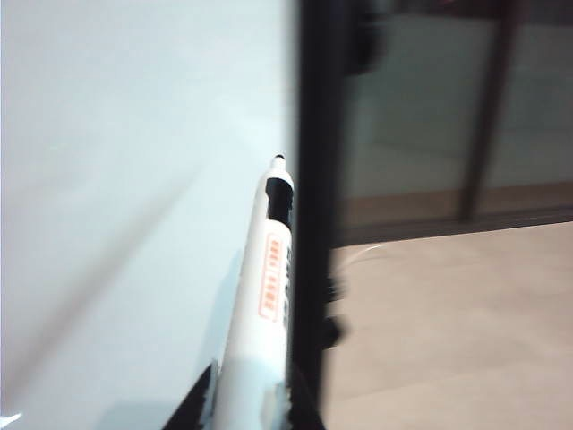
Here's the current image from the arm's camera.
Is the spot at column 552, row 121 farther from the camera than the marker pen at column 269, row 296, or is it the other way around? the spot at column 552, row 121
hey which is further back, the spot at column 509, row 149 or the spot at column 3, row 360 the spot at column 509, row 149
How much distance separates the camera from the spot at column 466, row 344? about 5 feet
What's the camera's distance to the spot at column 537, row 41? about 6 feet
